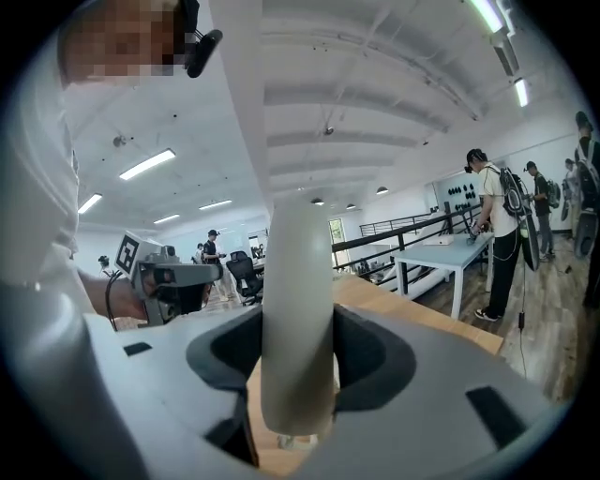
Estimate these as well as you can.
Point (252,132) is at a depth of 104cm.
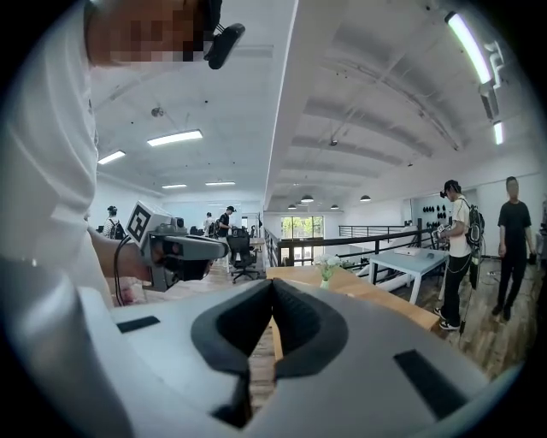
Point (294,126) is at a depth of 108cm.
